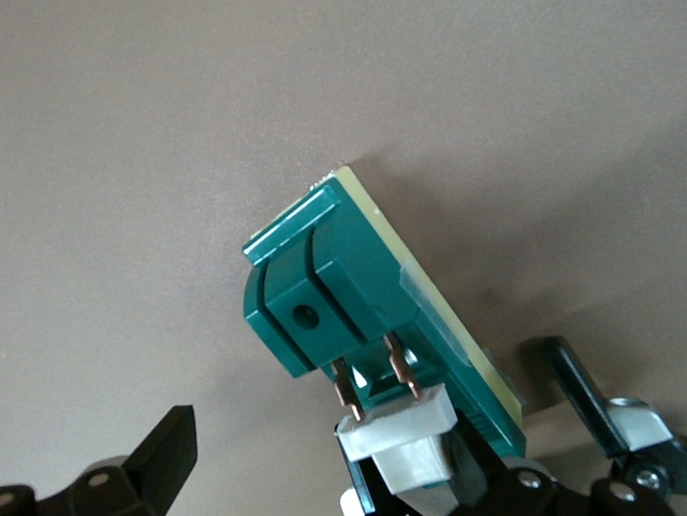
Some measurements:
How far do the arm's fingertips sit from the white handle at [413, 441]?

4.6 centimeters

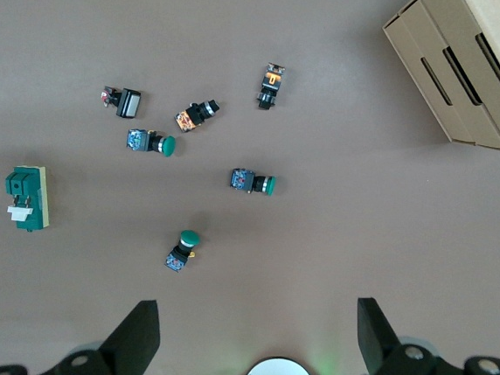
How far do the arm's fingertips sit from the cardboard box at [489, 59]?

37.3 centimeters

